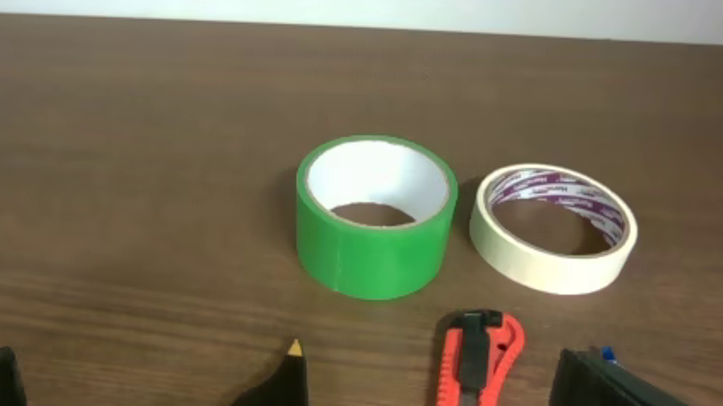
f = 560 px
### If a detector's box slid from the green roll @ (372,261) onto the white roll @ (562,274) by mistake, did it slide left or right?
right

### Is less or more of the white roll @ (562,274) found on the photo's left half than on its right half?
less

